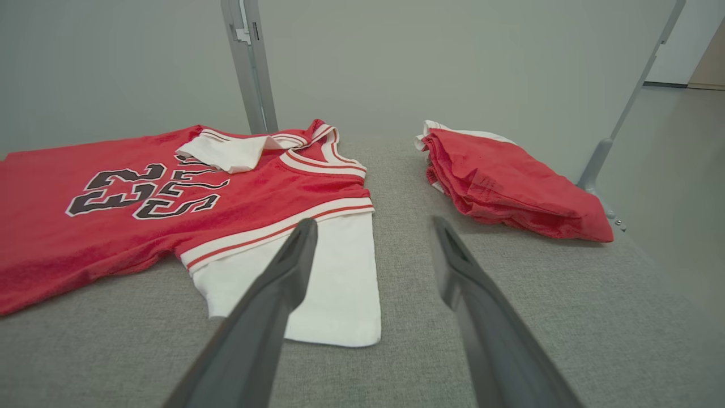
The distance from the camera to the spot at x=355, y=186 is 30.1cm.
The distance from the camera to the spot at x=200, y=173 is 31.7cm.
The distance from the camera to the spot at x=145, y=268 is 21.4cm.
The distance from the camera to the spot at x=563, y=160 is 86.4cm.
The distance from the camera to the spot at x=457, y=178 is 26.7cm.
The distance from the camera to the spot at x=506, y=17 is 62.9cm.
